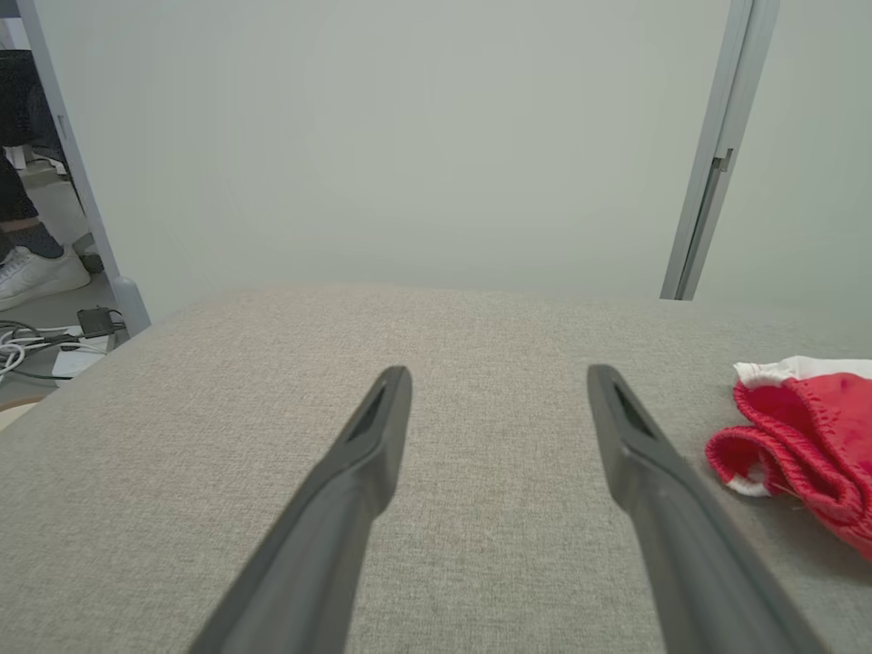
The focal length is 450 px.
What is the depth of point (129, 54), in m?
0.588
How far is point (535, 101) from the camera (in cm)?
63.0
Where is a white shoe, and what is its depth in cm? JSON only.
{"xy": [24, 276], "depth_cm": 113.1}
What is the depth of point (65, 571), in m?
0.194
